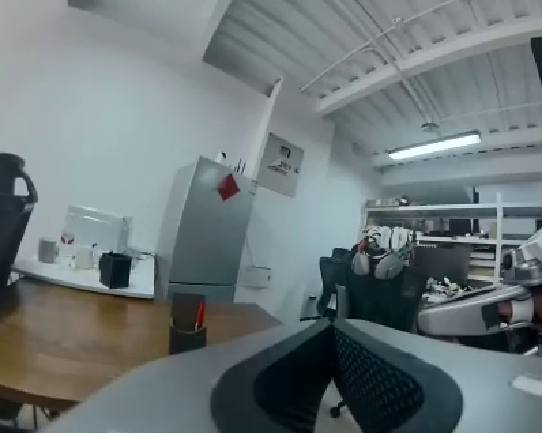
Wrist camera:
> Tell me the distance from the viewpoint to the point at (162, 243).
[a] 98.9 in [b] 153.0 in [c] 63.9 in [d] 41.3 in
[c] 63.9 in
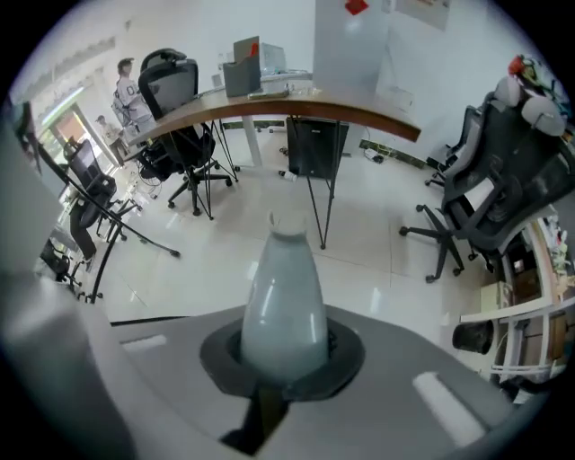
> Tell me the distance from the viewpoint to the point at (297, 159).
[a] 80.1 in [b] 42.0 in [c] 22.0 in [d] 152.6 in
[b] 42.0 in
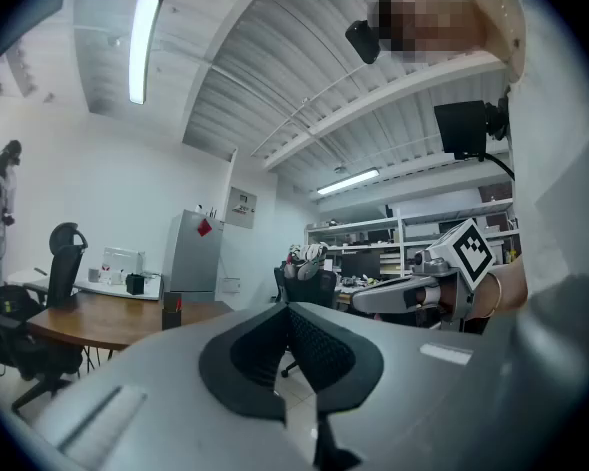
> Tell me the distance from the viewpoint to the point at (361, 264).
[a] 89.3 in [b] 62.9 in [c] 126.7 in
[a] 89.3 in
